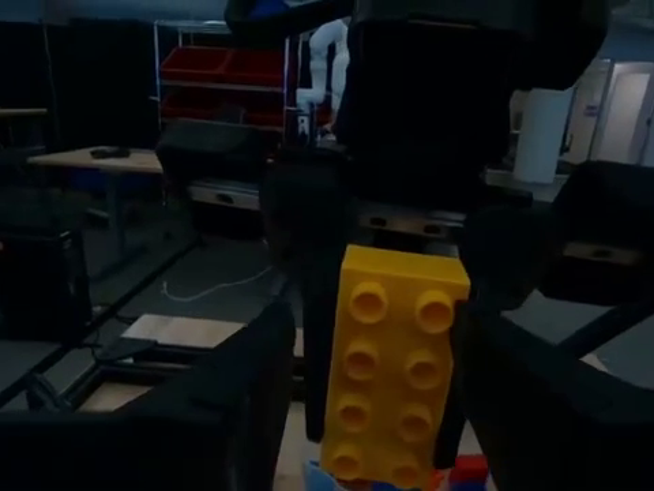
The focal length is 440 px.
> I'm trying to figure out how much farther back the spot at pixel column 597, row 131 is than the spot at pixel column 210, row 109. Any idea? Measure in m. Reply in plain English.
The spot at pixel column 597, row 131 is 0.61 m farther back.
> What depth would a depth sensor at the camera report for the spot at pixel column 91, row 328? Measure in m. Reply in plain English.
Around 2.26 m.
> Estimate depth: the spot at pixel column 207, row 363. Measure in m. Reply in plain English.
0.07 m from the camera.
> Checking: how far is the spot at pixel column 104, row 408 from the spot at pixel column 436, row 235? Measure in m. Reply in plain English.
Approximately 0.52 m.
> What depth would a depth sensor at the camera report for the spot at pixel column 322, row 42? Measure in m. Reply in plain English.
I'd estimate 2.21 m.
